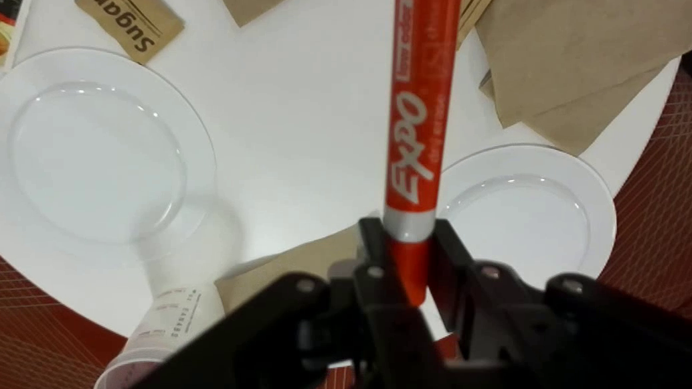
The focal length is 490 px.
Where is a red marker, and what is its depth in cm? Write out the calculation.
Location: (433, 57)
Endpoints: (389, 127), (445, 130)
Apparent size = sqrt((445 - 389)**2 + (130 - 127)**2) = 56 px
Actual size ~ 1.6 cm
Depth = focal length * actual size / apparent size = 490 * 1.6 / 56 = 14.0 cm
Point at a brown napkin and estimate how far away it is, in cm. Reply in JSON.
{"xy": [591, 19], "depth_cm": 34.4}
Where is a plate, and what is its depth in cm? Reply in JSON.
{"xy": [97, 144], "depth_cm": 38.5}
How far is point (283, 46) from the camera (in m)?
0.36
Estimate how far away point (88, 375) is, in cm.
81.9
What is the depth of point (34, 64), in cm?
35.9
